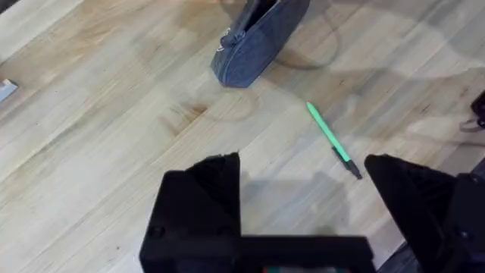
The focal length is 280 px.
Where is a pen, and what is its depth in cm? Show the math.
Location: (332, 140)
Edges: (307, 102), (358, 178)
Size in pixels = √((358 − 307)² + (178 − 102)²) = 92 px
True size ≈ 14.4 cm
Depth = focal length × true size / size in pixels = 280 × 14.4 / 92 = 43.8 cm
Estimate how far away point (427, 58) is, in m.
0.469
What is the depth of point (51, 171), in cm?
45.2
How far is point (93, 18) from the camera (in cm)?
50.6
